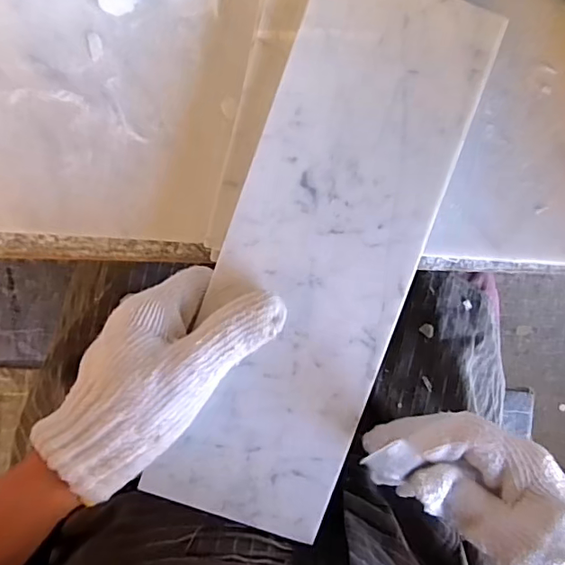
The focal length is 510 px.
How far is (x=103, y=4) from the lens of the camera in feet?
0.941

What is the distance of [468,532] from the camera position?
260mm

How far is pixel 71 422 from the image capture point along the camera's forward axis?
24.7 centimetres

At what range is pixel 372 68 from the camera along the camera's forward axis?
0.863 ft

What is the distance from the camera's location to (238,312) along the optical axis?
257 millimetres

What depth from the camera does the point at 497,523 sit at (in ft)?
0.834

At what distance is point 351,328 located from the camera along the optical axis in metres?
0.274

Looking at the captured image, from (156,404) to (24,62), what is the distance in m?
0.209

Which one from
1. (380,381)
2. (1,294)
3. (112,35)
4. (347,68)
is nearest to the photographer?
(347,68)

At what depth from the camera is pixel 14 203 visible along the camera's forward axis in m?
0.304

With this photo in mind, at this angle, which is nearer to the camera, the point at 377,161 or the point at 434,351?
the point at 377,161

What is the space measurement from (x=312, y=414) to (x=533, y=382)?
3.179 feet

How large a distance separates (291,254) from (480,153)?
0.130 meters

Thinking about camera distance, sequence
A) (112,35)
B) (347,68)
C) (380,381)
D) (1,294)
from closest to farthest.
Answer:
1. (347,68)
2. (112,35)
3. (380,381)
4. (1,294)

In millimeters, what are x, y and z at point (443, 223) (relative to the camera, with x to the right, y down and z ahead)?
(97, -35, 298)

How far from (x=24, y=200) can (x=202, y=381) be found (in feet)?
0.509

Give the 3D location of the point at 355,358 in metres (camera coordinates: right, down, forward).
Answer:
(0.040, 0.041, 0.276)

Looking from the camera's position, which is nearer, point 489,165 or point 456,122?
point 456,122

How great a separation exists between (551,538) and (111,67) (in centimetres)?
34.2

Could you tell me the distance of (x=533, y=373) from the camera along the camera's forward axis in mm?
1082

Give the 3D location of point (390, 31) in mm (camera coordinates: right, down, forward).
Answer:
(57, -132, 261)

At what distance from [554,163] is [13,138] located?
318 mm

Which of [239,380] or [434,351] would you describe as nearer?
[239,380]
